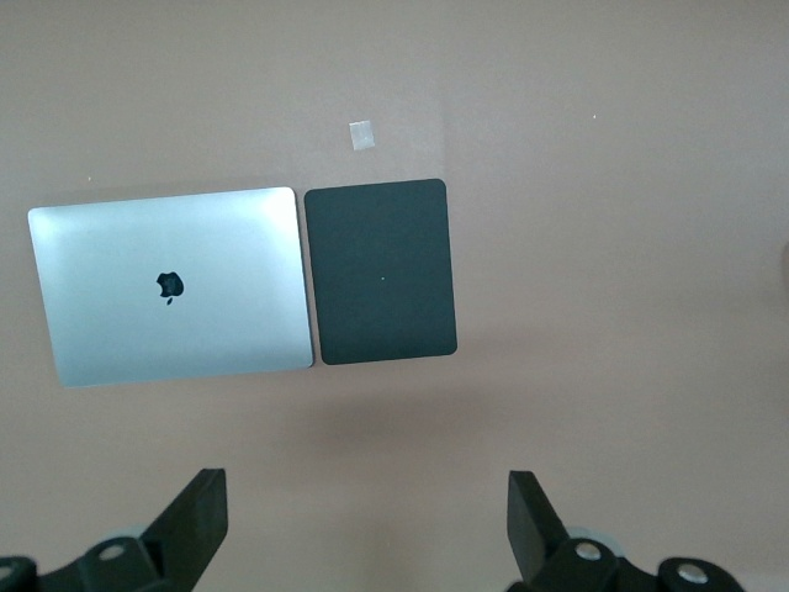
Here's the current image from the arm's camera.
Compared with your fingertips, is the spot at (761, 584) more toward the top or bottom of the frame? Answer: bottom
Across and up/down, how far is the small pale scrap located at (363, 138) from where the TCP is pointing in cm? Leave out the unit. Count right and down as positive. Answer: -3.0, -21.2
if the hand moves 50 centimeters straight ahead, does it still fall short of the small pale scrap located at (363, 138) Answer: no
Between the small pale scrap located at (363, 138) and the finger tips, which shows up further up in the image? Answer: the small pale scrap located at (363, 138)
